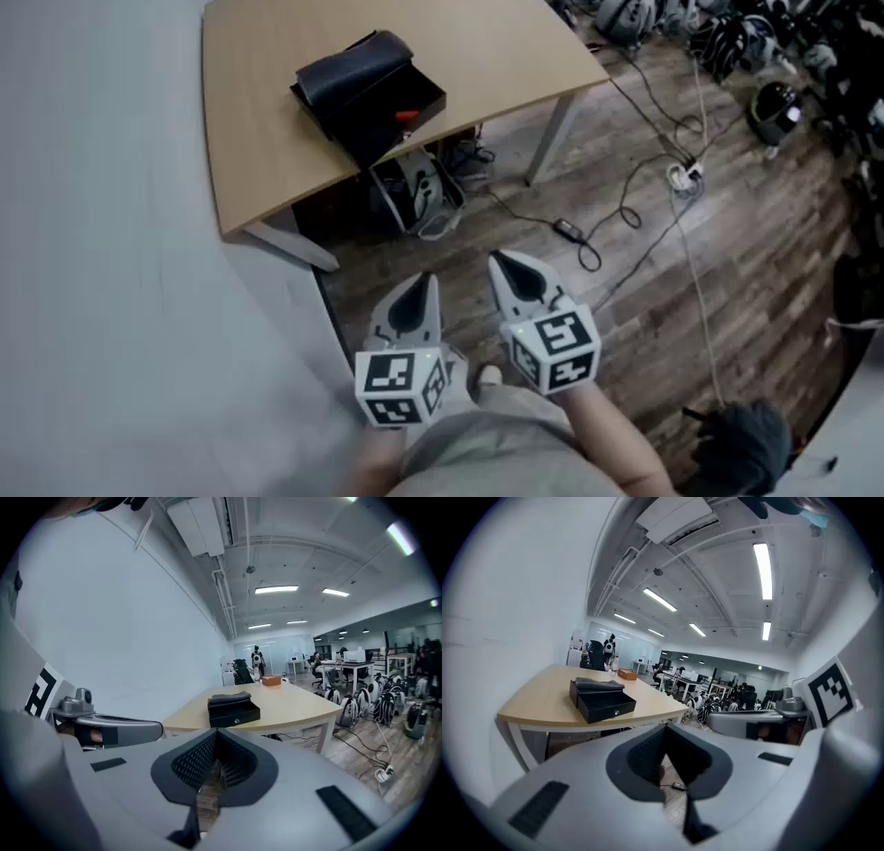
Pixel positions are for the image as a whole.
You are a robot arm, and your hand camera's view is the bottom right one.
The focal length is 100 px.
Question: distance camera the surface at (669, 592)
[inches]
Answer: Around 123.6 inches

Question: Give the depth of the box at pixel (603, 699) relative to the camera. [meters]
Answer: Around 0.487 meters

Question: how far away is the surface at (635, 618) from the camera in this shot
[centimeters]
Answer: Around 487.1 centimeters

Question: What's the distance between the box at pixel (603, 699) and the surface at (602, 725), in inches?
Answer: Around 6.4 inches

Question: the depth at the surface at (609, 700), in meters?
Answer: Around 0.522 meters

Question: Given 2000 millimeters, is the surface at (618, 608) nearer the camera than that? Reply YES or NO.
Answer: NO

